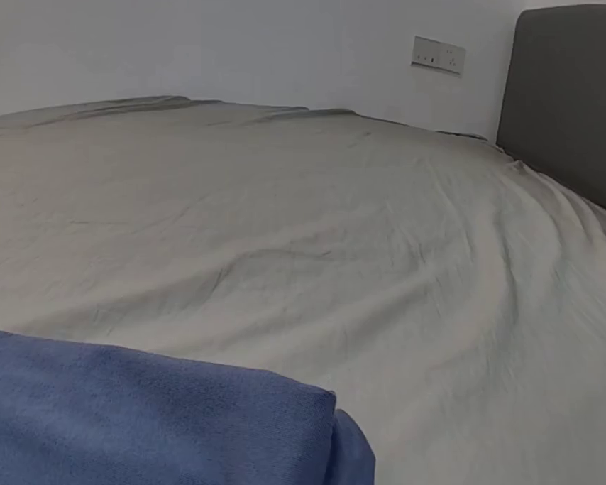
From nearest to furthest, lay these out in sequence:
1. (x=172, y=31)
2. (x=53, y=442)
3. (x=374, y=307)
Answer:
(x=53, y=442) → (x=374, y=307) → (x=172, y=31)

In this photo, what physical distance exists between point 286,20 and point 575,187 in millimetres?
945

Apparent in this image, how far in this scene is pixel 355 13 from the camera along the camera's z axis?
1.20 metres

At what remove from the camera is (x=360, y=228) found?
367 millimetres

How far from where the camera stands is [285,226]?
1.146 feet

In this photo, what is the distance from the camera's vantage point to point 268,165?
53.3 cm

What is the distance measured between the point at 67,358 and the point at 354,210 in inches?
13.01

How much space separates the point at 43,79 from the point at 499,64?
1556 mm

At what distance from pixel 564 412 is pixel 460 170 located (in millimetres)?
603

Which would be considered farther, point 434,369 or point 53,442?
point 434,369

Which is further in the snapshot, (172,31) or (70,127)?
(172,31)

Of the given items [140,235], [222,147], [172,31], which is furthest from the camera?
[172,31]

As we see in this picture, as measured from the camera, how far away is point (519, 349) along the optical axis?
0.23m

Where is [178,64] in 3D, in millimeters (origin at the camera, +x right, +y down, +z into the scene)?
(-381, -607, 1235)

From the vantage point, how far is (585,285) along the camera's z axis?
352 mm

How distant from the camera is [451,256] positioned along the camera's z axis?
34.4 centimetres

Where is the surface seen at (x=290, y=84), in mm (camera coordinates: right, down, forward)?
(-28, -522, 1288)

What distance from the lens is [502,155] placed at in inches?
43.94

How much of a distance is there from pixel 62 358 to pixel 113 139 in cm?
64.7

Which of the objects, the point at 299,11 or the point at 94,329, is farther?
the point at 299,11

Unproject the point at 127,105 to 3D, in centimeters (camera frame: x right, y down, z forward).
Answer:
(-49.6, -43.1, 109.9)

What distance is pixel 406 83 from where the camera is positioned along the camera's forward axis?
1.29m

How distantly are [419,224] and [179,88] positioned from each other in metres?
1.12
